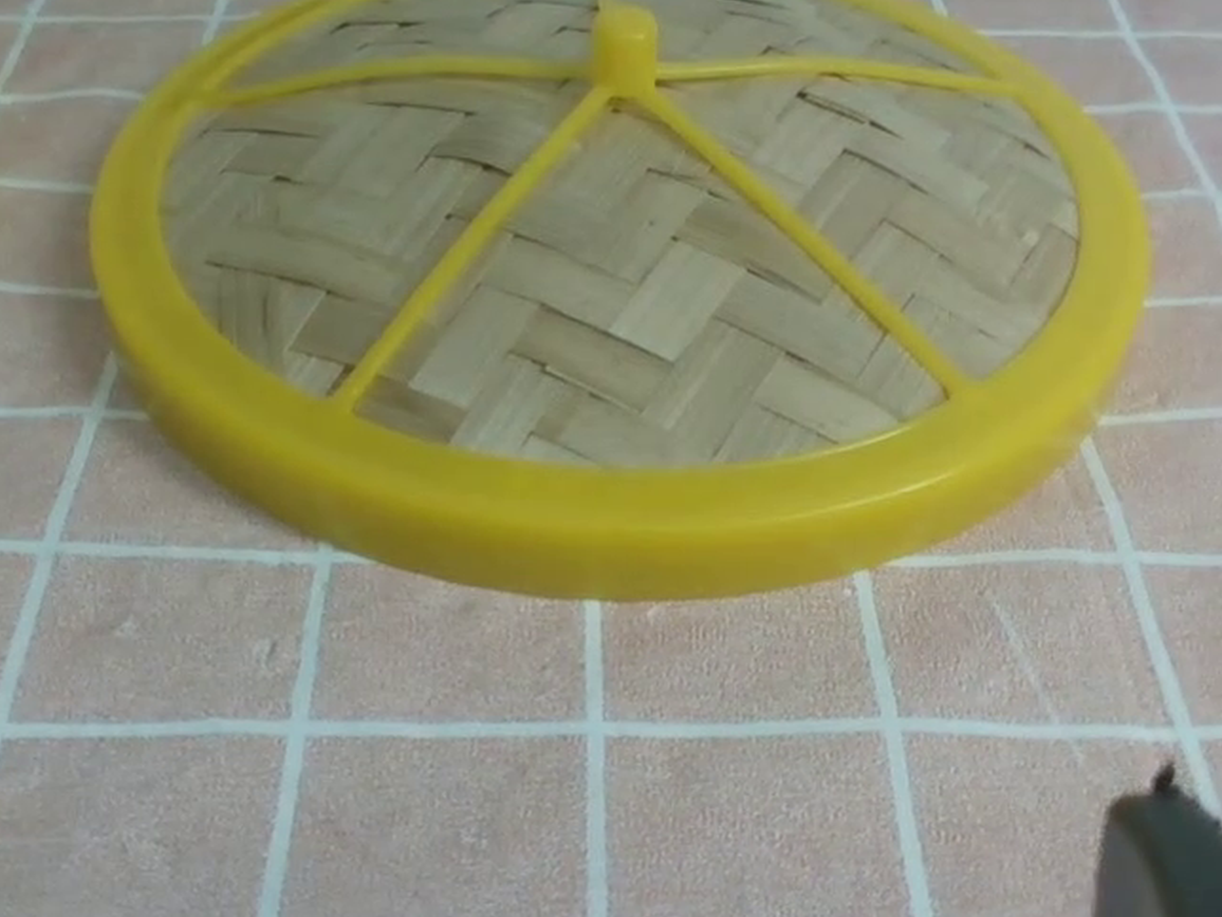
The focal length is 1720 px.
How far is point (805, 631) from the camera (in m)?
0.300
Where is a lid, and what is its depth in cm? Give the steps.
Position in the image: (619, 270)
Opposite edges: (90, 247), (1142, 299)
Span in pixels = √((1142 - 90)² + (299 - 247)²) = 1053 px
True span ≈ 21.3 cm
Depth = focal length × true span / span in pixels = 1720 × 21.3 / 1053 = 34.8 cm
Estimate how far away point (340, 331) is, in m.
0.325
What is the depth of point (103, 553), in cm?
31.1
